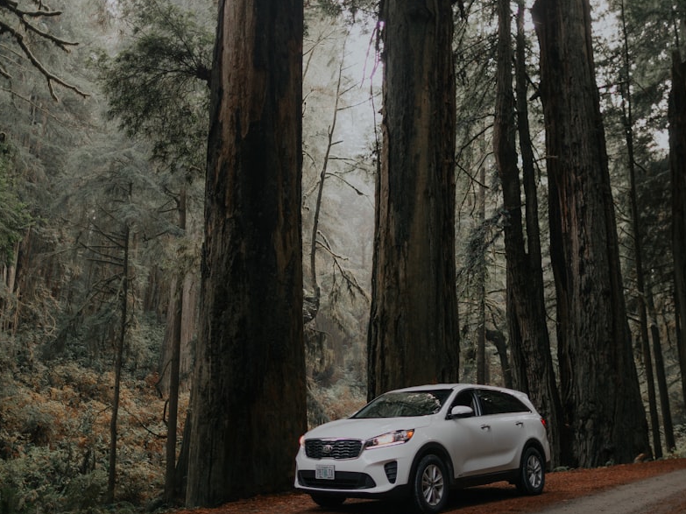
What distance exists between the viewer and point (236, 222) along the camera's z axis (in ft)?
31.2

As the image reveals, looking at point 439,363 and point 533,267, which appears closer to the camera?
point 439,363

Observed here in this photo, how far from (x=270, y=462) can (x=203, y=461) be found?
91 cm

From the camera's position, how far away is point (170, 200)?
75.0 ft

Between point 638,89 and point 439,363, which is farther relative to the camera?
point 638,89

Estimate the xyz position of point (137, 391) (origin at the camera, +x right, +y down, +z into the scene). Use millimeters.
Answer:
(-9126, 6008, 29185)

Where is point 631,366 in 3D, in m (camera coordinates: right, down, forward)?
(6.22, 2.36, 14.06)

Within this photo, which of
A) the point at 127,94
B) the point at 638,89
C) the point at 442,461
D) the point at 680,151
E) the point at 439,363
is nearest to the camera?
the point at 442,461

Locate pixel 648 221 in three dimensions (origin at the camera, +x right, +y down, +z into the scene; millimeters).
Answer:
(11679, -1372, 24900)

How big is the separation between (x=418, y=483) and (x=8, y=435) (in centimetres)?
1702

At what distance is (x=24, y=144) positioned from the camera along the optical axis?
27.5 metres

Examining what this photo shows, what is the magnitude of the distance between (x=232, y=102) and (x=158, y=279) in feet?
84.0

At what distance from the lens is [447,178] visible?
36.3 ft

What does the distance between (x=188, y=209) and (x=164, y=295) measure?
13.0m

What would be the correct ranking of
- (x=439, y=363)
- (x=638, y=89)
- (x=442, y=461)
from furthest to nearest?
(x=638, y=89) > (x=439, y=363) > (x=442, y=461)

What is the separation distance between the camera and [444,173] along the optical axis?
36.2 feet

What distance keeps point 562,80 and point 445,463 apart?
34.3ft

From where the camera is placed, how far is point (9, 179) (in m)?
12.8

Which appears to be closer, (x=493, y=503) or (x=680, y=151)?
(x=493, y=503)

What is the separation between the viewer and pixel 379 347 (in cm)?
1060

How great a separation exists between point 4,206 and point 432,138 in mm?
7431

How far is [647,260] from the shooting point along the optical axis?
82.3 ft

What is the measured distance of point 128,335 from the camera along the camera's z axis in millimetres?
24165
